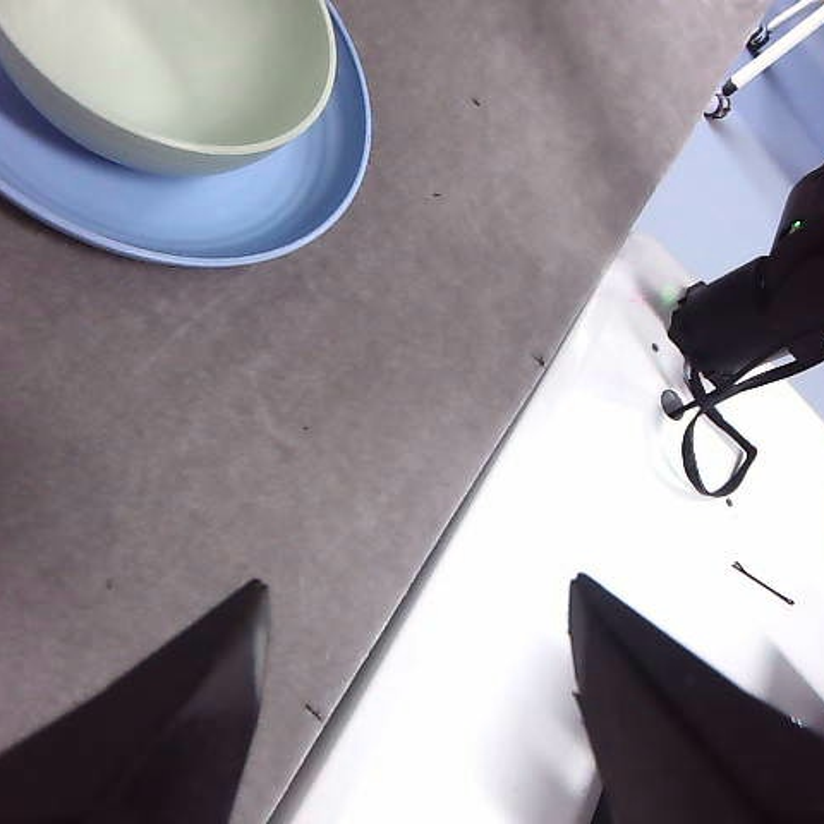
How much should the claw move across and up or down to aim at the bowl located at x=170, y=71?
left by 11.3 centimetres, then up by 9.2 centimetres
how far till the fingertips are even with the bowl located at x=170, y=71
27.5 centimetres
